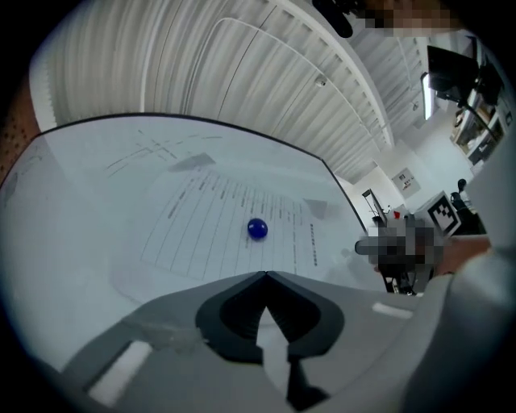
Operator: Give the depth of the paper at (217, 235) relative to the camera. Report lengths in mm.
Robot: Its depth is about 139 millimetres.
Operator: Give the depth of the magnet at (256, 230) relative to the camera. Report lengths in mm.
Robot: Its depth is about 160 millimetres.
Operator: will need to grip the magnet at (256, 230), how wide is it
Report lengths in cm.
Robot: 2.8 centimetres, roughly.
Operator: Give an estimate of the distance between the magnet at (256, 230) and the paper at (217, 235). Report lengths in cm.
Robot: ~5.1 centimetres
